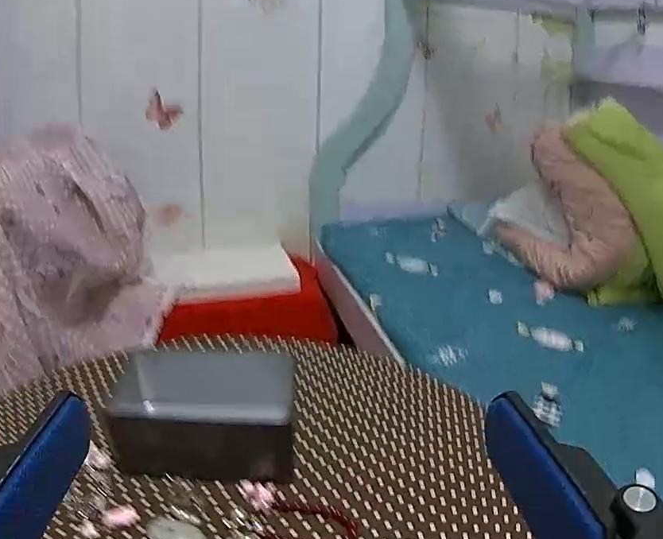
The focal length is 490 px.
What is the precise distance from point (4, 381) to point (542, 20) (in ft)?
7.035

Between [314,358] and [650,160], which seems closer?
[314,358]

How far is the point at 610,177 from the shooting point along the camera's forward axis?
3.937 ft

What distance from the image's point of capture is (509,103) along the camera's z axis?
177.7 centimetres

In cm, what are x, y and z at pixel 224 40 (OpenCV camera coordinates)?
(-33.1, -73.6, 142.6)

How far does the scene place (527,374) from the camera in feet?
3.121

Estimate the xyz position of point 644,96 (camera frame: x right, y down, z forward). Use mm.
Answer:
(1171, -620, 1463)

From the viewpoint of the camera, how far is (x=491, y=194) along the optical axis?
74.94 inches

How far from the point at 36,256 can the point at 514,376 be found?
1025 millimetres

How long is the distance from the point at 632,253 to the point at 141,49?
5.145 feet

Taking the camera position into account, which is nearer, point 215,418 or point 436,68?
point 215,418

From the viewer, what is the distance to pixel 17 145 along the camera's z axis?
3.696 feet

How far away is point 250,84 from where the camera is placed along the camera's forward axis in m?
1.507

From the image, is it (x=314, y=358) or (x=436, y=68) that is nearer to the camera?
(x=314, y=358)

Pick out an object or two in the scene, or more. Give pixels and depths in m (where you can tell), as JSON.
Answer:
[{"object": "pale stone pendant", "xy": [175, 537], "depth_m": 0.290}, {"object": "dark box", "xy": [203, 416], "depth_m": 0.327}, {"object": "red bead bracelet", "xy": [315, 526]}]

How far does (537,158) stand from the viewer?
145.6 cm

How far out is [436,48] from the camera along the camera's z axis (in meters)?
1.619

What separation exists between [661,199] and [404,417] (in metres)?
1.126
